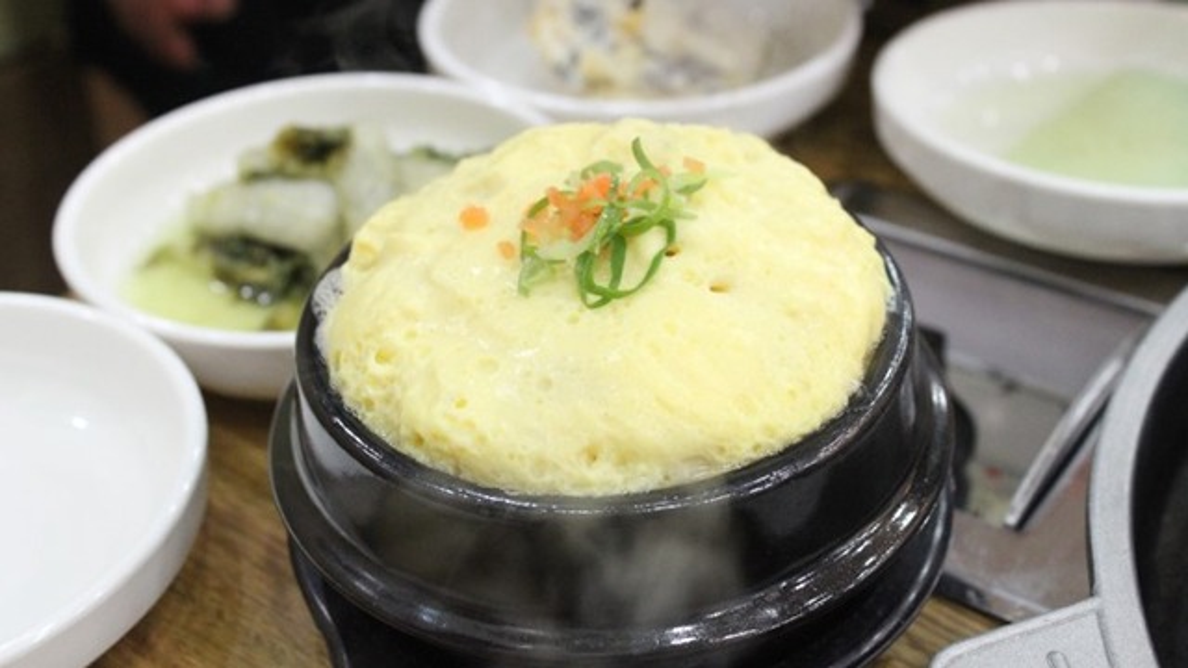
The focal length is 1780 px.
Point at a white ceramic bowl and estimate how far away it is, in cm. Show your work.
Position in the image: (206, 158)
Edges: (69, 284), (503, 99)
Size in pixels = √((503 - 69)² + (284 - 99)²) = 472 px
Real size ≈ 12.6 cm
Distance = focal length · real size / size in pixels = 1780 · 12.6 / 472 = 47.5 cm
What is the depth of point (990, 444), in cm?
42.5
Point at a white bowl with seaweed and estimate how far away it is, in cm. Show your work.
Position in the image: (255, 206)
Edges: (84, 299), (477, 91)
Size in pixels = √((477 - 84)² + (299 - 91)²) = 445 px
Real size ≈ 11.4 cm
Distance = focal length · real size / size in pixels = 1780 · 11.4 / 445 = 45.6 cm
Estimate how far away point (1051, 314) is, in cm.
44.0
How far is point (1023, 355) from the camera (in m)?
0.437
